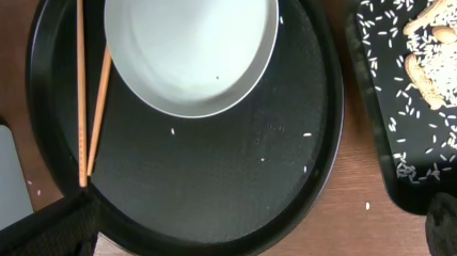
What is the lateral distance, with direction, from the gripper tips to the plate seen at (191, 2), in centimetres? From here, 7.1 centimetres left.
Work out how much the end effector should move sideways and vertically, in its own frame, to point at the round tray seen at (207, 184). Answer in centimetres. It's 5.7 centimetres left and 17.4 centimetres down in the gripper's frame.
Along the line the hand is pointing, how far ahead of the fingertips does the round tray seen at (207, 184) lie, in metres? 0.212 metres along the approach axis.
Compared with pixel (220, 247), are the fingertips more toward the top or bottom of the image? The fingertips are nearer the top of the image than pixel (220, 247).
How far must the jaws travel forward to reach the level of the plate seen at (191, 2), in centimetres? 27.4 centimetres along the approach axis.
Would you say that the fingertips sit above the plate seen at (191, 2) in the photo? No.
